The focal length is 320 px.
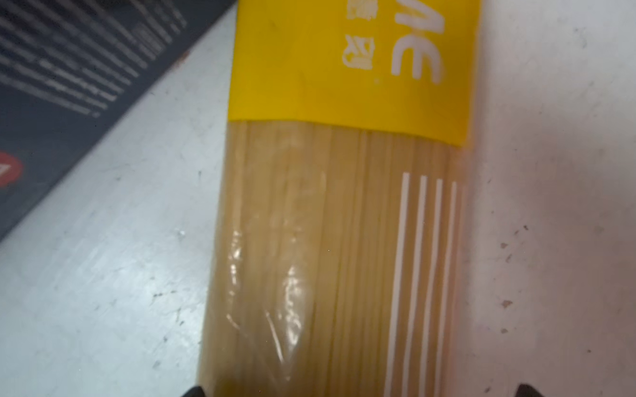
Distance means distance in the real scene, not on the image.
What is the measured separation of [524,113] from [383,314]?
0.293ft

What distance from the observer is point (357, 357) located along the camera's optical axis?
0.290 ft

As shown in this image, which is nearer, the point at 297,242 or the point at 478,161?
the point at 297,242

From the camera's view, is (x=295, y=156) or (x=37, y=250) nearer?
(x=295, y=156)

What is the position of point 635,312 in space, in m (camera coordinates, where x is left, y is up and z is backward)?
(-0.119, -0.040, -0.105)

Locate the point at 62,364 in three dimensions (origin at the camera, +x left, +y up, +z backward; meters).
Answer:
(0.088, -0.055, -0.120)

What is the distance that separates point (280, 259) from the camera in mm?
94

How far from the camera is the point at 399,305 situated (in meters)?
0.09

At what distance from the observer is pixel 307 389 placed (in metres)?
0.09

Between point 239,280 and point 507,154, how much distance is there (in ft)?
0.34

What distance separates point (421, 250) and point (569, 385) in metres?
0.08

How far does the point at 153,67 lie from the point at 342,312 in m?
0.10

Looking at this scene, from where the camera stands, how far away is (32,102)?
0.10m

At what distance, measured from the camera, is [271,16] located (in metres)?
0.10

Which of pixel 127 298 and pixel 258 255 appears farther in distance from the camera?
pixel 127 298

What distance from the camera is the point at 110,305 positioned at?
0.396 ft

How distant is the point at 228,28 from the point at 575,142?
0.445 feet

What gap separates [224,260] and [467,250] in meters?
0.08

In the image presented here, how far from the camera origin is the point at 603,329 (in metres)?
0.10

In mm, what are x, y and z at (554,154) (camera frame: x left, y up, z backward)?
(-90, 16, -113)

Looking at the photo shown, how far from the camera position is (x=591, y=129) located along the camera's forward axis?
0.368 ft
